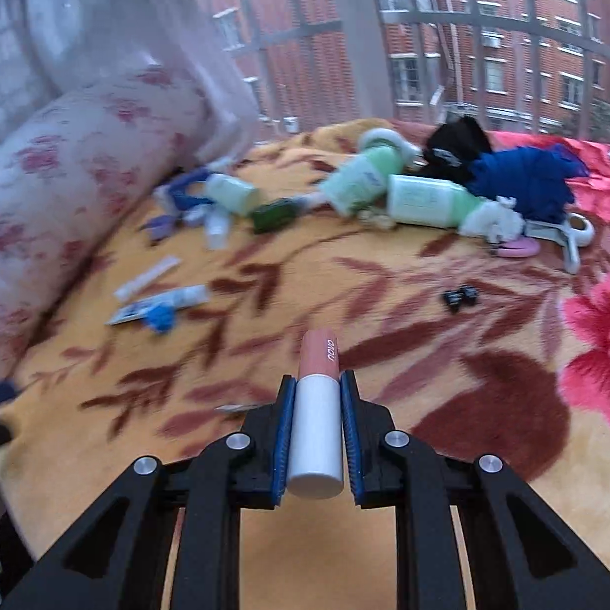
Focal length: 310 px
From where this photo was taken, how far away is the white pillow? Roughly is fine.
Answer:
Roughly 288 mm.
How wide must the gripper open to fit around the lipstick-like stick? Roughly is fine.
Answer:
Roughly 16 mm.
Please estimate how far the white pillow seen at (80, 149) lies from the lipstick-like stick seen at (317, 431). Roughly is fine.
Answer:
Roughly 473 mm.
